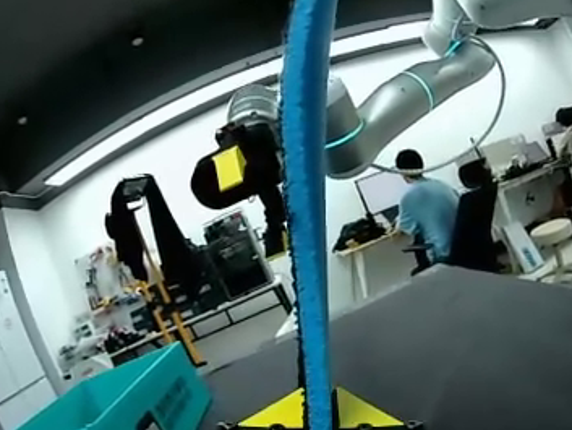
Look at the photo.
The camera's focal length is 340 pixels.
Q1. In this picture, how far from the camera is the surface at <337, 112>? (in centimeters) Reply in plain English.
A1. The estimated depth of the surface at <337, 112> from the camera is 52.9cm.

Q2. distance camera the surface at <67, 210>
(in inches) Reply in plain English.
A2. Seen from the camera, the surface at <67, 210> lies at a depth of 128.1in.

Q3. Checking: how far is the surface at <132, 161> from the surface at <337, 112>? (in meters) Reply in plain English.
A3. As the crow flies, the surface at <132, 161> to the surface at <337, 112> is 3.228m.

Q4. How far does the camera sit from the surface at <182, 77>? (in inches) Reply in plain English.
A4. From where the picture was taken, the surface at <182, 77> is about 115.8in away.

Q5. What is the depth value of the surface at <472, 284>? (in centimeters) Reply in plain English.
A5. The surface at <472, 284> is at a depth of 62.2cm.

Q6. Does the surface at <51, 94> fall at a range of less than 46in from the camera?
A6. no

